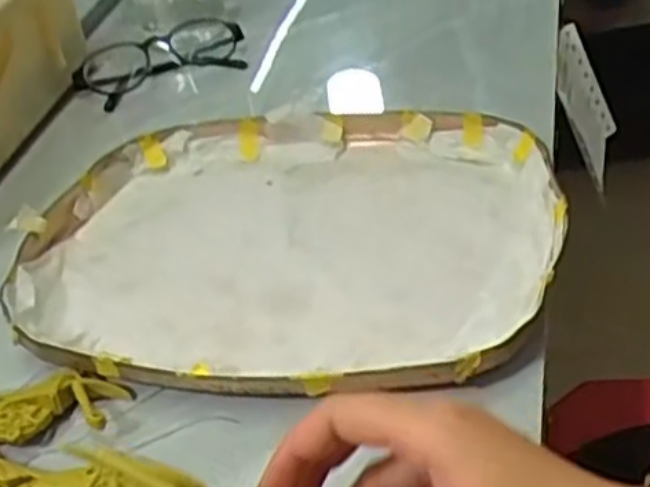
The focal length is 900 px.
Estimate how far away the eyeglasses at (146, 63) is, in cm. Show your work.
Opposite edges: (73, 89), (244, 35)
Physical span ≈ 13.7 cm
Apparent span = √((244 − 73)² + (89 − 35)²) = 179 px
Distance from the camera = focal length × physical span ÷ apparent span = 900 × 13.7 ÷ 179 = 68.9 cm
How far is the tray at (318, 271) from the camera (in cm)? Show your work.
Opposite edges: (13, 263), (564, 246)
Physical span ≈ 30.8 cm
Apparent span = √((564 − 13)² + (263 − 246)²) = 551 px
Distance from the camera = focal length × physical span ÷ apparent span = 900 × 30.8 ÷ 551 = 50.3 cm
